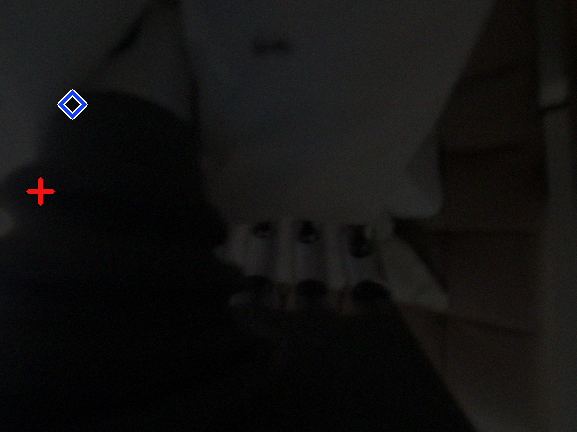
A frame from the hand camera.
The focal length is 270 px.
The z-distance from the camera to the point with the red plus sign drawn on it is 4.8 centimetres.
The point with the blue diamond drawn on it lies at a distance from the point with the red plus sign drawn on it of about 2.5 centimetres.
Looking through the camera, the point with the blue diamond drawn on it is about 6.1 centimetres away.
